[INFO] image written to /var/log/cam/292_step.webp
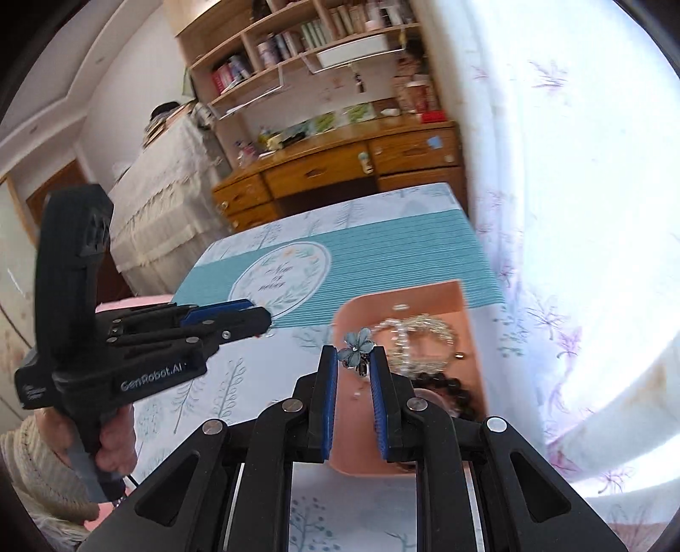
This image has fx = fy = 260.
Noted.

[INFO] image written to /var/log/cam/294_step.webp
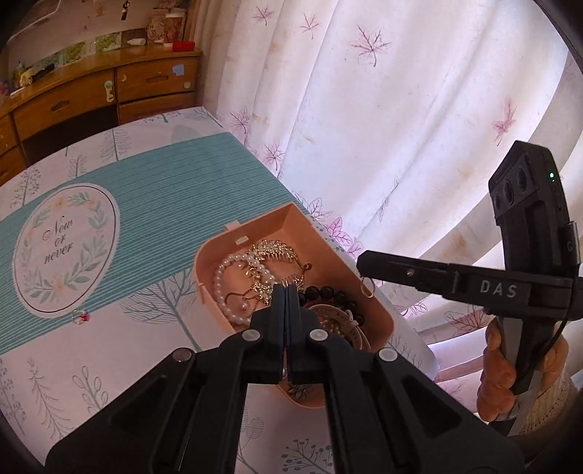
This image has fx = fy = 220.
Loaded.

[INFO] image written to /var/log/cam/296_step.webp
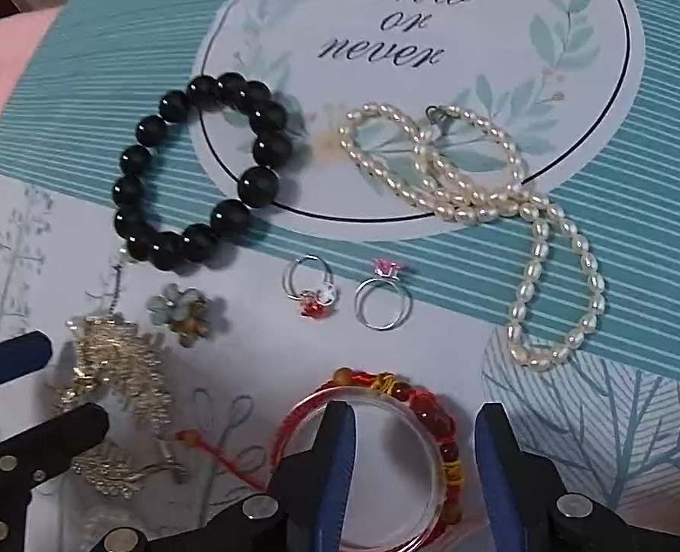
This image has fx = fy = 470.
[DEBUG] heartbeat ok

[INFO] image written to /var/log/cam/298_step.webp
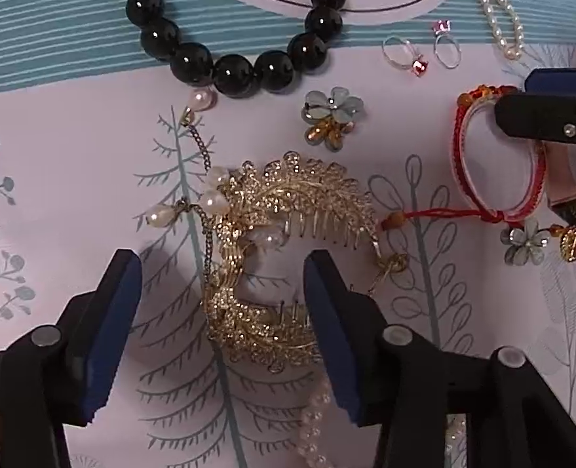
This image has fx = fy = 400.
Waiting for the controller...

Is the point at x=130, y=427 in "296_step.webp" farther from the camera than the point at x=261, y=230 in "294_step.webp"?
no

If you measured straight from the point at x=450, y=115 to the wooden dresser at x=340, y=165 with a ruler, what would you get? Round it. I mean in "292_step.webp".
20 in

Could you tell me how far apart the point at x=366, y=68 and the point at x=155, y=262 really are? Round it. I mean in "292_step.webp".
73 in

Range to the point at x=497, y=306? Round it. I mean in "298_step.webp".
7 in

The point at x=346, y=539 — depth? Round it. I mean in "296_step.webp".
5 in

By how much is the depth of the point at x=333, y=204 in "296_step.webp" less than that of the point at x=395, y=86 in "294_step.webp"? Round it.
4 in

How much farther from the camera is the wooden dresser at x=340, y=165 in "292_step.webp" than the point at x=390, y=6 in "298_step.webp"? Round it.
32 in

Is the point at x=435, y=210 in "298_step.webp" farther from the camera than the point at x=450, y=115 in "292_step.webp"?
no

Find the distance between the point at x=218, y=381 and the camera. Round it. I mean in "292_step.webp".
12 in

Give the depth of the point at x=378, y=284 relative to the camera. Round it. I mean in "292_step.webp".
14 in

